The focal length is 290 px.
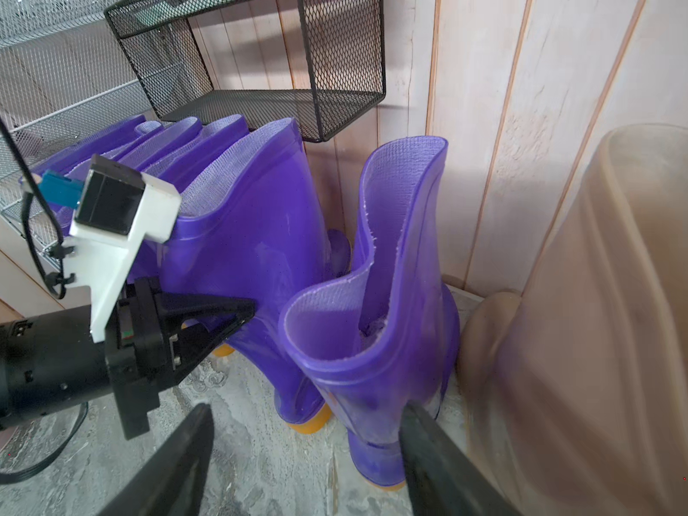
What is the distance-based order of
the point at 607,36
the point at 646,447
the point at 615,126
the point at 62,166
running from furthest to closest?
the point at 62,166 → the point at 615,126 → the point at 607,36 → the point at 646,447

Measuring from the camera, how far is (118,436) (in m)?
0.349

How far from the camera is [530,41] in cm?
28.0

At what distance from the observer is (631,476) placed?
0.366 ft

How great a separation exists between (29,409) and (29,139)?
37.9cm

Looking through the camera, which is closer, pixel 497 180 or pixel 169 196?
pixel 169 196

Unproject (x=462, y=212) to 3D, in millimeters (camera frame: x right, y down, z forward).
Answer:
(152, -57, 405)

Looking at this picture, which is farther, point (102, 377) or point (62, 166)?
point (62, 166)

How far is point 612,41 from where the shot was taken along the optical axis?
25.4 centimetres

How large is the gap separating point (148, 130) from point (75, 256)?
0.278 meters

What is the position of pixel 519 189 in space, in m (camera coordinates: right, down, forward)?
(0.194, -0.073, 0.352)

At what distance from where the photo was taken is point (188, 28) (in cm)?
41.4

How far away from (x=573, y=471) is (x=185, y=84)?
581 millimetres

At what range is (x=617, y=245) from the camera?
0.122 metres

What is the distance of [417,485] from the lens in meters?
0.087

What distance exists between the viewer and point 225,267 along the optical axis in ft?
0.618

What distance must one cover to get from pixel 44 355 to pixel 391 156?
0.227m
